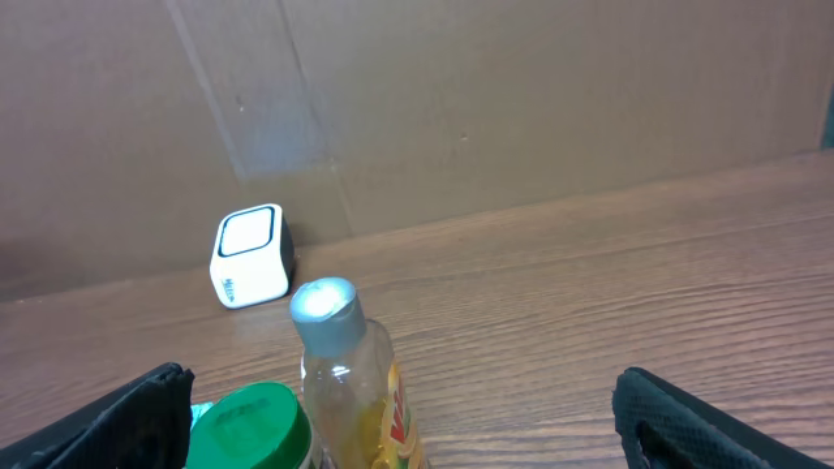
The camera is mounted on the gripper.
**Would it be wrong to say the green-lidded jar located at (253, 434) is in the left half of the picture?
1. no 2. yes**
1

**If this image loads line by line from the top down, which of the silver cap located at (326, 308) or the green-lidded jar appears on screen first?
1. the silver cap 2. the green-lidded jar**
1

